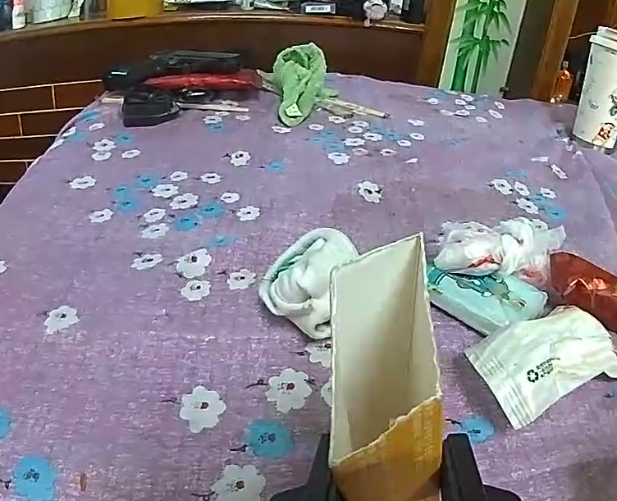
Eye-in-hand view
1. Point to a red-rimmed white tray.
I can't find the red-rimmed white tray in this picture.
2. Could you tell me how far apart the spot at (549, 208) and the spot at (459, 279) really are? No need to be exact.
Roughly 22 centimetres
3. Do you have the orange carton in sight? Answer yes or no.
Yes
4. Under 20 centimetres from the camera, the table located at (135, 297)? Answer yes or no.
No
5. Camera-to-spot at (218, 371) range? No need to be exact.
Roughly 25 centimetres
